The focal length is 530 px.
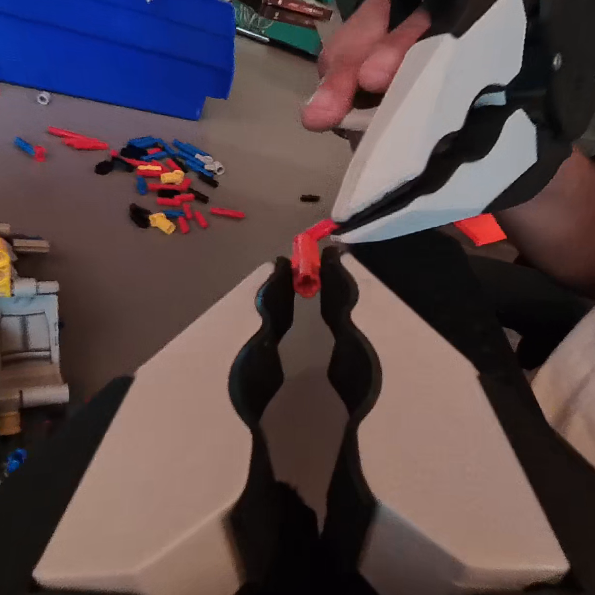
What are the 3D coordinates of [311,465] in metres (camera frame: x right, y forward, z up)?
(0.007, 0.236, -0.077)

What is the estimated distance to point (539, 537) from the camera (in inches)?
2.60

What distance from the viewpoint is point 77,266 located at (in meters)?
0.289

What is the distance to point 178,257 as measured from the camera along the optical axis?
325 mm

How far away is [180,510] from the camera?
7.0 cm

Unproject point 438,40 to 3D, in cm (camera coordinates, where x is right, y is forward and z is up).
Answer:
(4.2, 16.1, 7.5)

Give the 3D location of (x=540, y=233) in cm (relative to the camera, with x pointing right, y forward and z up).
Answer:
(17.5, 38.0, 4.4)

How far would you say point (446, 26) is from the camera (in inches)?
6.39

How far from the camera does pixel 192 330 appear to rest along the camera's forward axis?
4.22 inches

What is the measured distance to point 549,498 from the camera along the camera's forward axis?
71 millimetres

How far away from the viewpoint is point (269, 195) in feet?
1.413

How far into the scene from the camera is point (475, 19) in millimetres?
166
